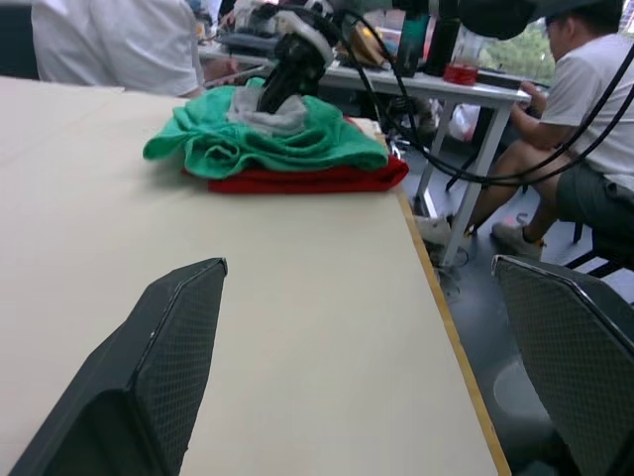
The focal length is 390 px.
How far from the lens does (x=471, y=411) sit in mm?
202

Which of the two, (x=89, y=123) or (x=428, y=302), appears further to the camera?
(x=89, y=123)

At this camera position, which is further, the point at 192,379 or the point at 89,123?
the point at 89,123

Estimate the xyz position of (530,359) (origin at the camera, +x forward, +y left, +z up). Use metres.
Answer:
(0.087, -0.049, -0.028)

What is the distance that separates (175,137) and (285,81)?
136 mm

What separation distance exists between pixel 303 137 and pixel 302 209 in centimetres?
8.1

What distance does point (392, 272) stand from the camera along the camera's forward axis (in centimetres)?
29.9

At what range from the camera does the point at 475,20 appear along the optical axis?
1.242ft

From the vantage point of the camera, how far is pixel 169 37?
848mm

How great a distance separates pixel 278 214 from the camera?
348 mm

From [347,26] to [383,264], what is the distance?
10.75 inches

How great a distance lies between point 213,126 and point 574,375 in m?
0.37

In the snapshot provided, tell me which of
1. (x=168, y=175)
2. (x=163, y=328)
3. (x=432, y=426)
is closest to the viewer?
(x=163, y=328)

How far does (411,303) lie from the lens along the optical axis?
27.2 centimetres

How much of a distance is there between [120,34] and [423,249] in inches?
33.32

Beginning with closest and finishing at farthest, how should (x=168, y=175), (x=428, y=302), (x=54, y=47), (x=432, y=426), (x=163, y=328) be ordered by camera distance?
(x=163, y=328) < (x=432, y=426) < (x=428, y=302) < (x=168, y=175) < (x=54, y=47)

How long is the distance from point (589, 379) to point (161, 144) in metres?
0.36

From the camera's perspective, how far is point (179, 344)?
0.226 feet

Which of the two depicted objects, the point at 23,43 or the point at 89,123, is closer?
the point at 89,123

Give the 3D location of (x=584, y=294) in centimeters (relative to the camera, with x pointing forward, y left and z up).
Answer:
(6.9, -4.9, -1.0)

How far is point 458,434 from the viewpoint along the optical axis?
19.0 cm

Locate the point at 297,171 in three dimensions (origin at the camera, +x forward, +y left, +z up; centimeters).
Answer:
(38.3, 1.8, 6.4)

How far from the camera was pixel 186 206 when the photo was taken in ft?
1.12
